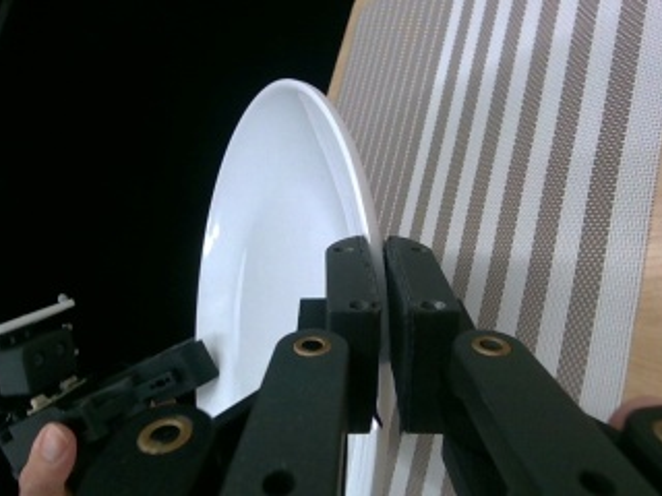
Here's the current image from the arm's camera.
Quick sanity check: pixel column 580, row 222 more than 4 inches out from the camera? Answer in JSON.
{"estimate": true}
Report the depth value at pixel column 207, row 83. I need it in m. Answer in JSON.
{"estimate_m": 0.897}
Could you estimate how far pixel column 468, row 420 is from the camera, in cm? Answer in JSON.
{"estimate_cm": 6.8}
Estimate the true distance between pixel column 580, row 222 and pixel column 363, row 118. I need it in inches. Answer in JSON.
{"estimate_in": 9.3}
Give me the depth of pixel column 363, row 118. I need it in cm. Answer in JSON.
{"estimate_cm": 38.9}
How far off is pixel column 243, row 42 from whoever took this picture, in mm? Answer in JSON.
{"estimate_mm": 902}
